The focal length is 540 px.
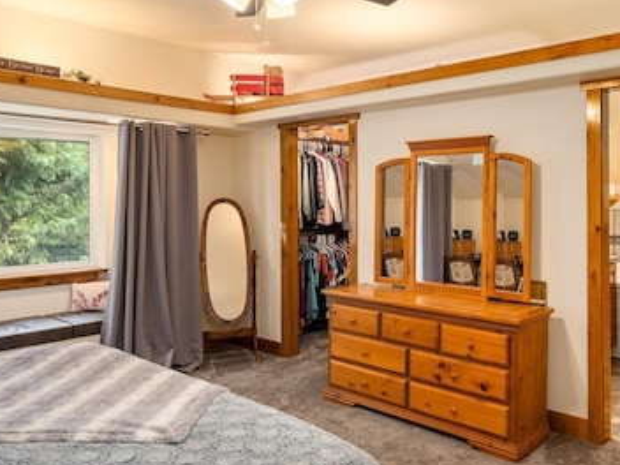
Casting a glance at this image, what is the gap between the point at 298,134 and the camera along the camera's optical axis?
496cm

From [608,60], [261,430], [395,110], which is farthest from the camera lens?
[395,110]

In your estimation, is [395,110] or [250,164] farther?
[250,164]

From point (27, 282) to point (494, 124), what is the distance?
364 cm

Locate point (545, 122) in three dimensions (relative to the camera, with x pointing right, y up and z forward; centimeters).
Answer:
(137, 64, 299)

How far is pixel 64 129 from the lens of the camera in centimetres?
473

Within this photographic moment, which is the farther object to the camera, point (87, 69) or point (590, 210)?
point (87, 69)

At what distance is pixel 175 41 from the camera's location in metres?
4.77

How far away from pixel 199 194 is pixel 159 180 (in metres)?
0.69

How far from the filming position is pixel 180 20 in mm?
4174

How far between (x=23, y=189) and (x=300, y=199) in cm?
216

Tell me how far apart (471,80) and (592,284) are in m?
1.37

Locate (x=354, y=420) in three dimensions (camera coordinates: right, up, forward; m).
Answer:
(0.29, -1.15, 3.28)

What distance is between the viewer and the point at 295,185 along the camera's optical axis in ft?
15.7

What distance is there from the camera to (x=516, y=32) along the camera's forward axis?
3.81 m

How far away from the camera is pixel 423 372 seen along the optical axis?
3.07 metres

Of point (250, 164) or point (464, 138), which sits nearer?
point (464, 138)

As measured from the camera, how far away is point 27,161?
4.66m

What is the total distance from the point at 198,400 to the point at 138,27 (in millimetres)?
3507

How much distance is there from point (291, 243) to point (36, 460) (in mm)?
3418

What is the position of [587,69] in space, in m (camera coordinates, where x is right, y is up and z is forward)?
(1.42, 0.84, 2.60)

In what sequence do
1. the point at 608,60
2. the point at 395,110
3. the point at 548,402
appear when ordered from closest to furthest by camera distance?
the point at 608,60
the point at 548,402
the point at 395,110

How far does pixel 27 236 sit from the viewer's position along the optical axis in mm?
4641
